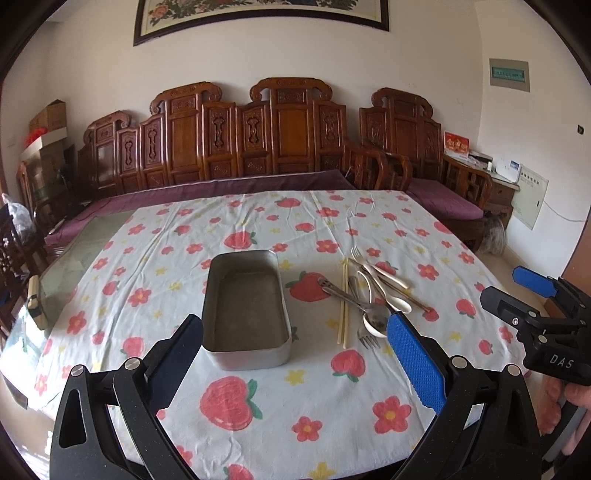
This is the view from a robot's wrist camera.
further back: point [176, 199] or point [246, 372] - Point [176, 199].
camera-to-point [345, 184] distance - 118.4 cm.
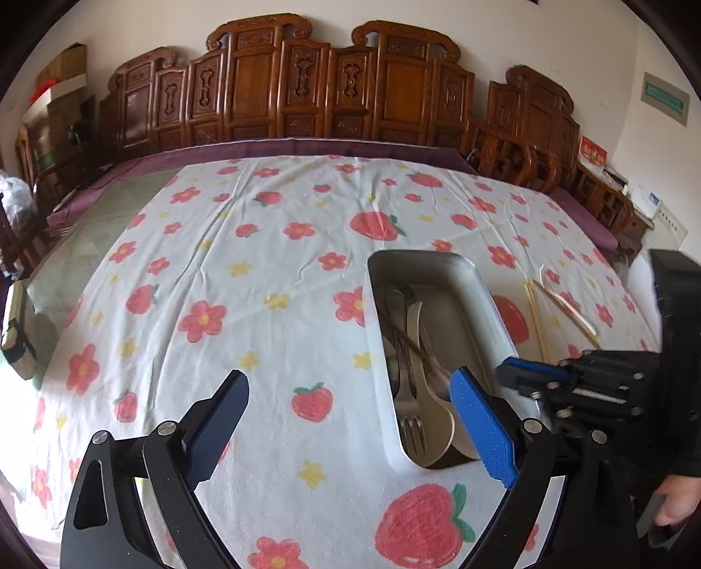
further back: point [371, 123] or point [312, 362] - Point [371, 123].
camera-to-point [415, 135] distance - 107.8 cm.
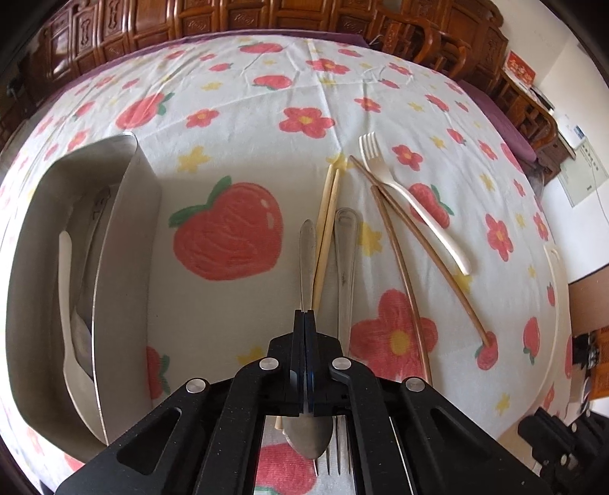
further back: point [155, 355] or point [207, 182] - Point [207, 182].
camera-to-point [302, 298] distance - 14.1 cm.
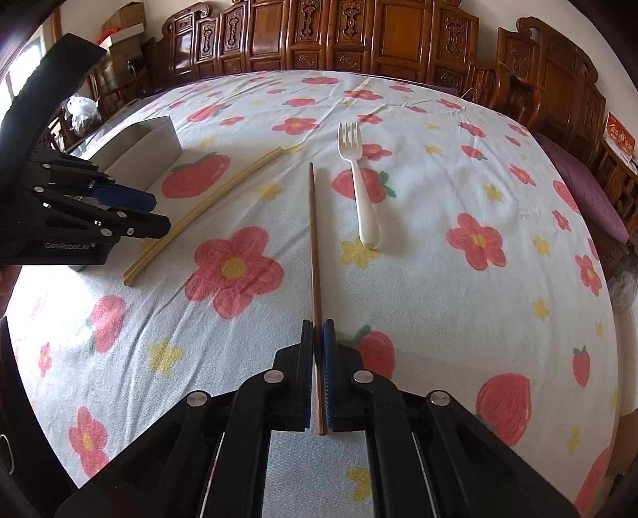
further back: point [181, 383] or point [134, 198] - Point [134, 198].
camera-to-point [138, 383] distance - 11.0 cm.
